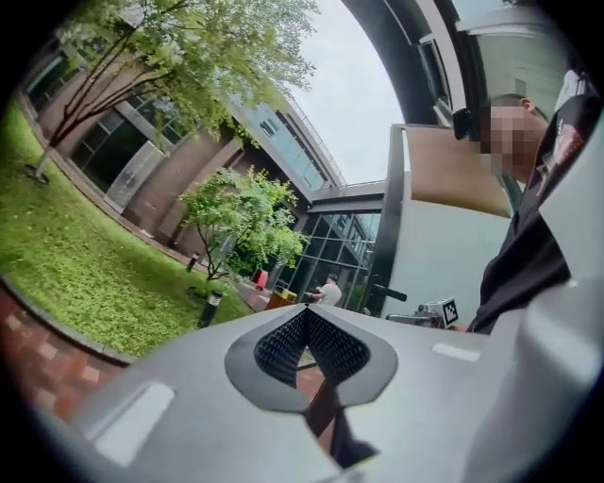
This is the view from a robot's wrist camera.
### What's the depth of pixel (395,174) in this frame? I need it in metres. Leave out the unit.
0.67

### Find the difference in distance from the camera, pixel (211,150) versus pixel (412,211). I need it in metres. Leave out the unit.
4.07

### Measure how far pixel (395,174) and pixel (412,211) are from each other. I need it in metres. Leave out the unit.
0.27

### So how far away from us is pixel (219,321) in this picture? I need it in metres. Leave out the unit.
1.79

